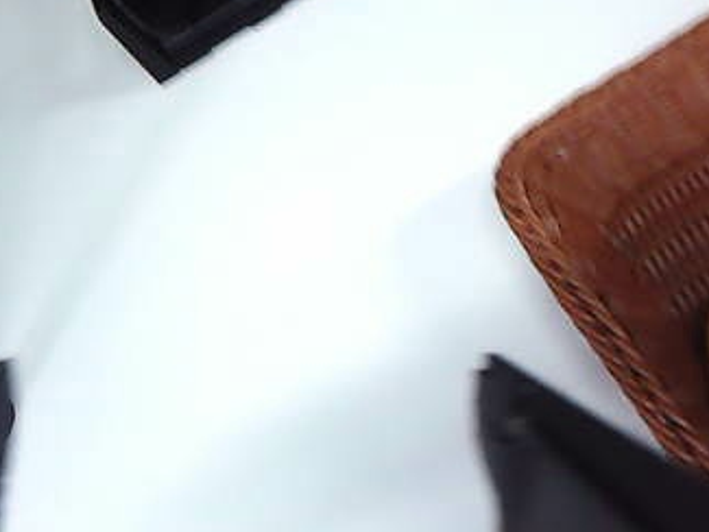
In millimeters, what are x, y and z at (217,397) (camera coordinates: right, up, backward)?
(-76, -73, -550)

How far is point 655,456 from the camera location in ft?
0.344

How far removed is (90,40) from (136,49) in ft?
0.328

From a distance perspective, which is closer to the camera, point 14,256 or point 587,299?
point 587,299

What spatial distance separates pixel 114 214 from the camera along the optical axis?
621 millimetres

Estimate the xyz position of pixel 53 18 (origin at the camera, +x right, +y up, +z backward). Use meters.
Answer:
(-0.223, 0.184, -0.710)

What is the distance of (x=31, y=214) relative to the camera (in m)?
0.646

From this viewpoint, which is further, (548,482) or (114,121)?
(114,121)

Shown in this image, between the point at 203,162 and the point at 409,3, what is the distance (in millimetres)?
160

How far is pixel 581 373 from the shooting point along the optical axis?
1.606 feet

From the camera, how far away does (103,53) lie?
67.7 centimetres

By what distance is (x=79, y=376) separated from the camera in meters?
0.585

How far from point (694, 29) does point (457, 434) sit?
0.218 meters

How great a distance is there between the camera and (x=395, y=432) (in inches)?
20.03

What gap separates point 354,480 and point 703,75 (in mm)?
255

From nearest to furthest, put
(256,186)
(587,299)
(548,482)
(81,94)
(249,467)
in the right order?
(548,482)
(587,299)
(249,467)
(256,186)
(81,94)

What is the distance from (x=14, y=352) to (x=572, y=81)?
37.0 centimetres

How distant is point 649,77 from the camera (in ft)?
1.522

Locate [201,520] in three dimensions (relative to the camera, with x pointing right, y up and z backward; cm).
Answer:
(-8.1, -13.3, -52.7)

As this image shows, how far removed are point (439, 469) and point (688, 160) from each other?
19.1 cm

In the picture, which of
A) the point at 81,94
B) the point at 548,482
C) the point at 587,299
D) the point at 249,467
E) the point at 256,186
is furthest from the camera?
the point at 81,94

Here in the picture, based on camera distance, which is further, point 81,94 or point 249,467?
point 81,94

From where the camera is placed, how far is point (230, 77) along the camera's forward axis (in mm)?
629
